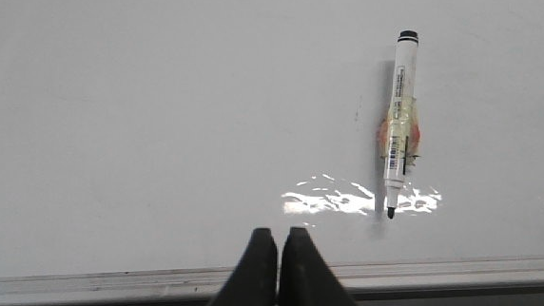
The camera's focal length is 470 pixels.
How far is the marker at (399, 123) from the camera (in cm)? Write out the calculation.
Physical size ≈ 13.8 cm
Edge pixels: (388, 216), (410, 31)
Apparent size = √((410 - 388)² + (216 - 31)²) = 186 px
Depth = focal length × physical size / apparent size = 470 × 13.8 / 186 = 34.9 cm
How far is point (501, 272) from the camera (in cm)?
33.6
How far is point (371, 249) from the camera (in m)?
0.34
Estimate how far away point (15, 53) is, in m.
0.35
